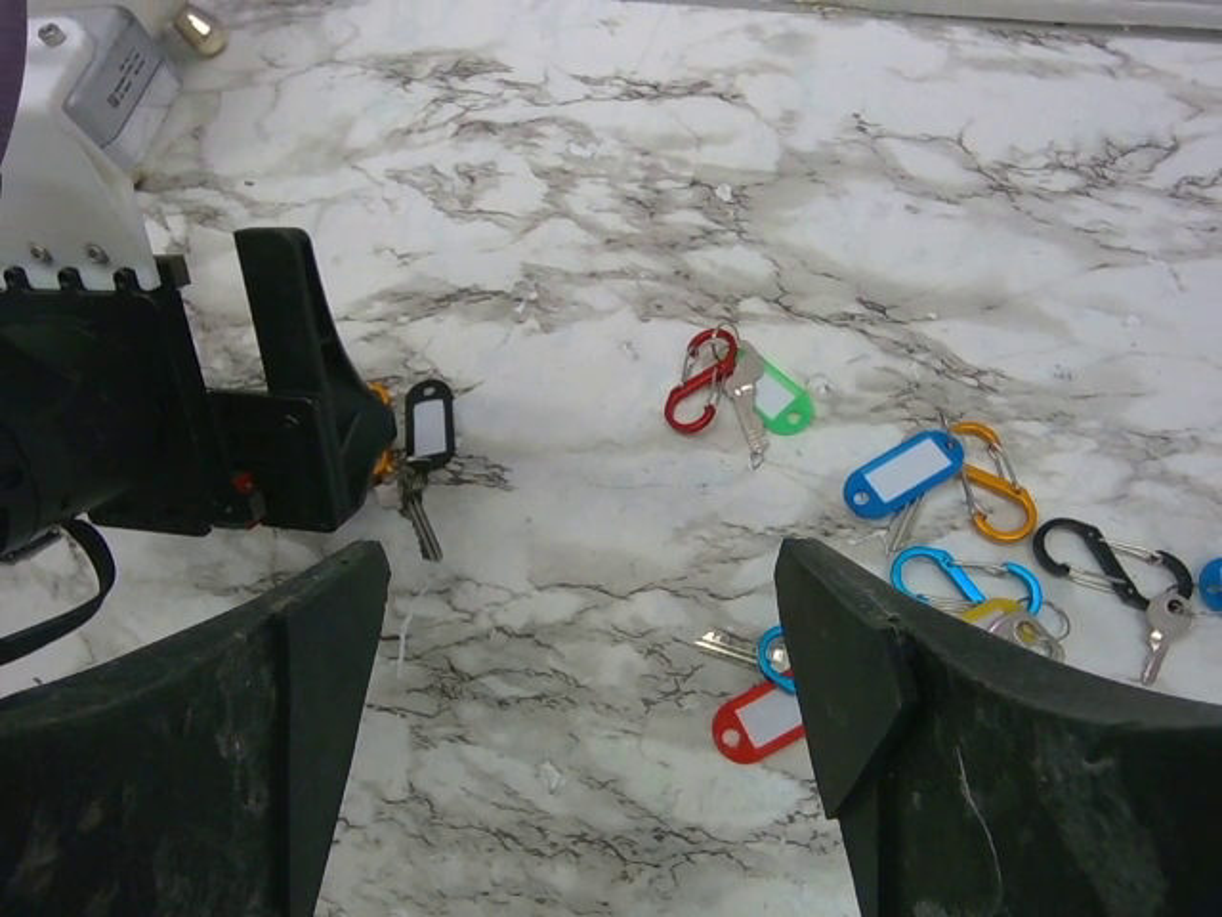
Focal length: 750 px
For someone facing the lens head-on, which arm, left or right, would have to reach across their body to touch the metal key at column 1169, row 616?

right

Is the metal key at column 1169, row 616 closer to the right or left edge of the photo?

right

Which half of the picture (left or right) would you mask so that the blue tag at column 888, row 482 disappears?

right

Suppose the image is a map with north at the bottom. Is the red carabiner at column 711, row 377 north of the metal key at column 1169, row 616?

no

